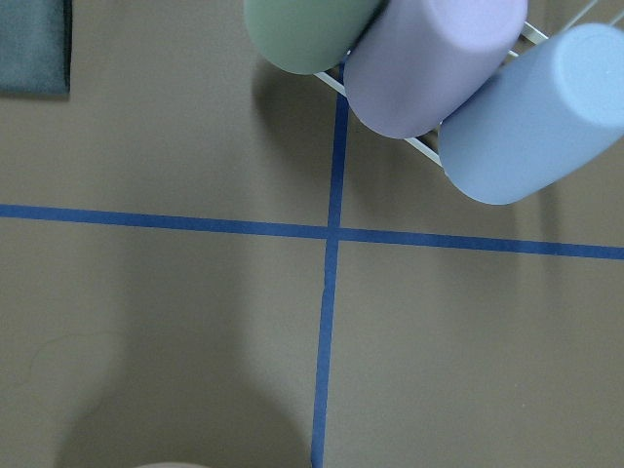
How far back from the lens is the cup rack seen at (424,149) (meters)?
roughly 0.359 m

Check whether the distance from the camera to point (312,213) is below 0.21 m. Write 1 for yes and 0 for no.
0

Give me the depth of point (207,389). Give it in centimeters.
roughly 35.5 cm

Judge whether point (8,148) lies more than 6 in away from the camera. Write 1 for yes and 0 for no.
1

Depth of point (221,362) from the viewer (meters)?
roughly 0.356 m

